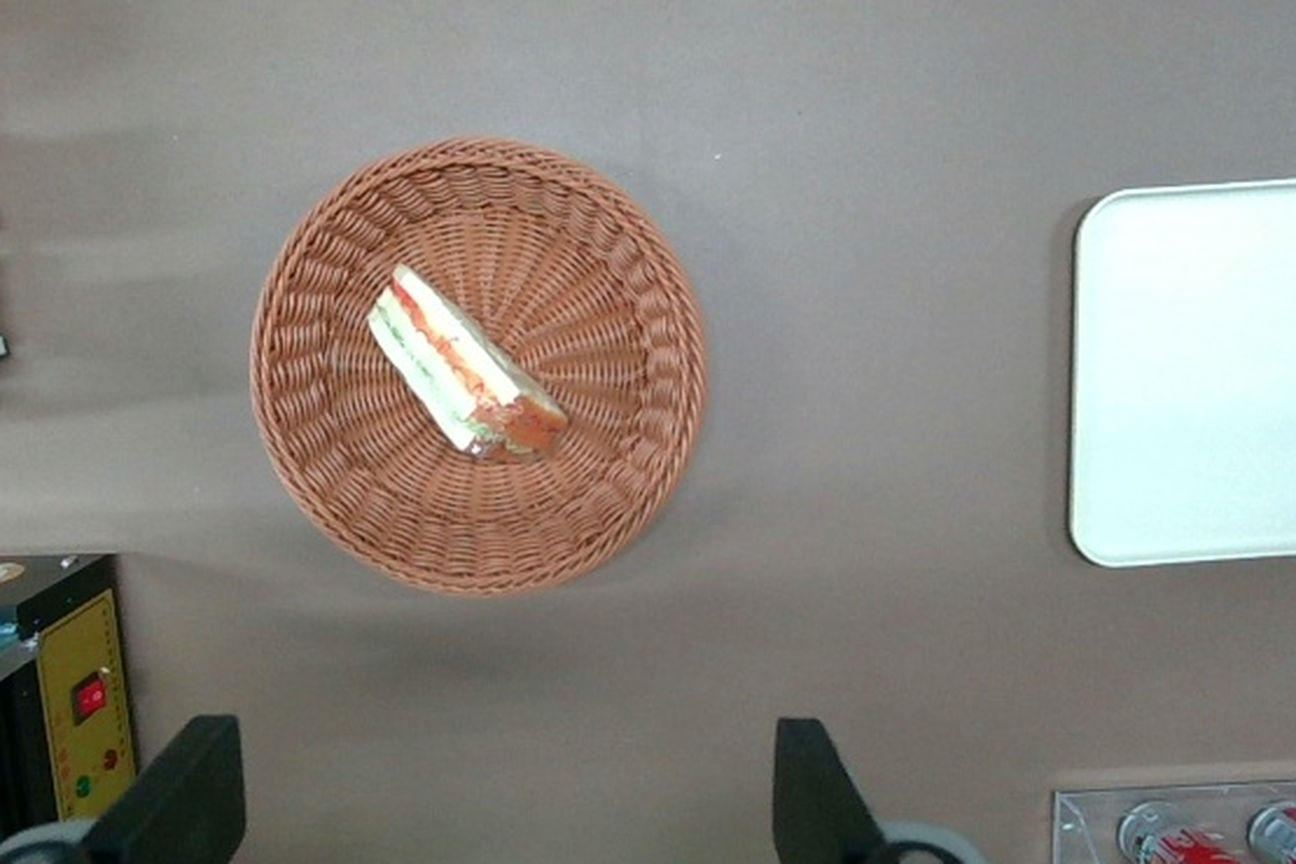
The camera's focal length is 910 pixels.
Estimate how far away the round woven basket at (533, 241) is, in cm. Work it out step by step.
Real size ≈ 29.2 cm
Edges: (478, 138), (478, 594)
Size in pixels = 594 - 138 = 456 px
Depth = focal length · real size / size in pixels = 910 · 29.2 / 456 = 58.3 cm
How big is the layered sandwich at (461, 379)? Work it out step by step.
Real size ≈ 14.8 cm
Edges: (378, 296), (535, 453)
Size in pixels = √((535 - 378)² + (453 - 296)²) = 222 px
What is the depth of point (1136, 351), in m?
0.63
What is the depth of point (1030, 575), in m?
0.66
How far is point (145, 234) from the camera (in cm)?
62.3
